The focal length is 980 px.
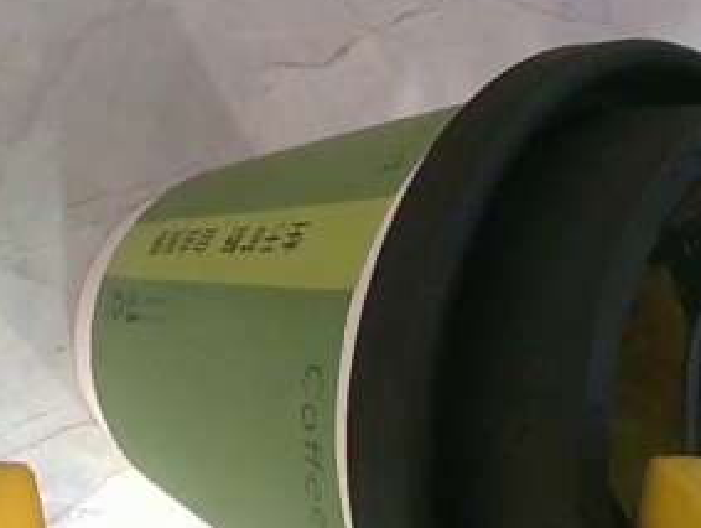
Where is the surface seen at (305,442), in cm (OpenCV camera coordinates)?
(-0.5, 2.0, 11.3)

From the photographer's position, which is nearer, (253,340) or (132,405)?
(253,340)

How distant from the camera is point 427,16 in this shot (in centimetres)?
24.2

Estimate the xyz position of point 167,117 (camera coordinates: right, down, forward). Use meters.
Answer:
(-0.038, -0.030, 0.197)

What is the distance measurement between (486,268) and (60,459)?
11.7 cm

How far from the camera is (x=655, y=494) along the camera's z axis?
0.092m

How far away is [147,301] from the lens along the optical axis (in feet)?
0.516

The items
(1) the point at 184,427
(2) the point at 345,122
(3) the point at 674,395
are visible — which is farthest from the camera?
(2) the point at 345,122

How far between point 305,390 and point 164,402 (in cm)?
4.5

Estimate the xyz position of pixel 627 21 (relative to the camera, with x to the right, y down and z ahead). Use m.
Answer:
(0.085, -0.075, 0.295)

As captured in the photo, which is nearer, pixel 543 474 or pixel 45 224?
pixel 543 474

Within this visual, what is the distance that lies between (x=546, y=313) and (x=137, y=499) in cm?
12.7

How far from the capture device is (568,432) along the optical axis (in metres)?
0.090

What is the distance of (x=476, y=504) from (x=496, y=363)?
0.013m

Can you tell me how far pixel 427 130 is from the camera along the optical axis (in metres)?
0.119

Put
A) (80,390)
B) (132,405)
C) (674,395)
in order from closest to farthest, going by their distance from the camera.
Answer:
(674,395), (132,405), (80,390)

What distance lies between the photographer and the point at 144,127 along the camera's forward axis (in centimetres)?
19.4

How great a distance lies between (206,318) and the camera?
0.138m

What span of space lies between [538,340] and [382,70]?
150 millimetres

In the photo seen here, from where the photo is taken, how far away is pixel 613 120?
10.9 centimetres

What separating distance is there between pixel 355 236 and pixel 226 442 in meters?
0.037

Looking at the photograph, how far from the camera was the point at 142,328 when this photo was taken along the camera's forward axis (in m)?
0.158

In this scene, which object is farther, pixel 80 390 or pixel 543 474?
pixel 80 390
